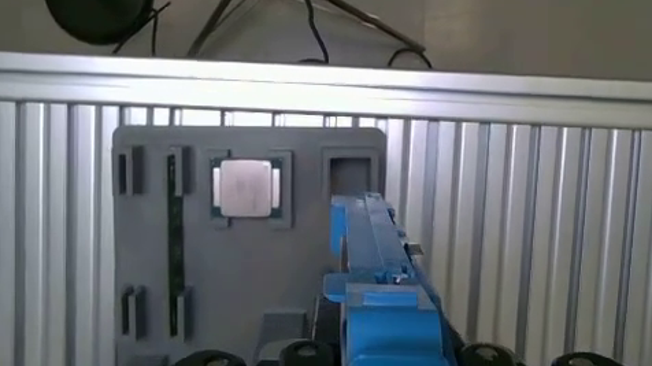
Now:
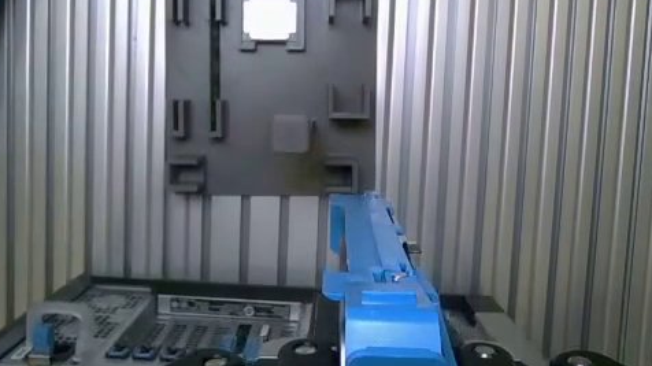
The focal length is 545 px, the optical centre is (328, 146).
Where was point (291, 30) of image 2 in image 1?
[274, 205]
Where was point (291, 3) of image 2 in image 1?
[274, 170]
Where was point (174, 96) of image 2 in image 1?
[126, 282]
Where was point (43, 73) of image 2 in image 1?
out of view
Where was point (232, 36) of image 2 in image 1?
[198, 209]
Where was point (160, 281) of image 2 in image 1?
out of view
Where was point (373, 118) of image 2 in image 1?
hidden
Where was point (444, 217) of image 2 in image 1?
out of view
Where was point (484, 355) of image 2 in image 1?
on the gripper
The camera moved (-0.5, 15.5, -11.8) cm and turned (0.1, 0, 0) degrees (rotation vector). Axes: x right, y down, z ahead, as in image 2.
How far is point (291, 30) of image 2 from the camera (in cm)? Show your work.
Match in image 1: (274, 205)
Lens distortion: small
With the camera's turn undone = (274, 205) rotated by (-0.1, 0, 0) degrees = (274, 206)
Parallax in y = 206 - 30 = 176 px
Pixels from centre = 206 - 146 = 60 px
Depth = (focal length * move down - pixels from centre * move ahead) / parallax = (545 * 15.5 - 60 * (-11.8)) / 176 = (8447.5 - (-708)) / 176 = 9155.5 / 176 = 52.0 cm
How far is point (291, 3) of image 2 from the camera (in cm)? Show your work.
Match in image 1: (274, 170)
Lens distortion: small
With the camera's turn undone = (274, 170) rotated by (-0.1, 0, 0) degrees = (274, 171)
Parallax in y = 171 - 3 = 168 px
Pixels from centre = 171 - 146 = 25 px
Depth = (focal length * move down - pixels from centre * move ahead) / parallax = (545 * 15.5 - 25 * (-11.8)) / 168 = (8447.5 - (-295)) / 168 = 8742.5 / 168 = 52.0 cm
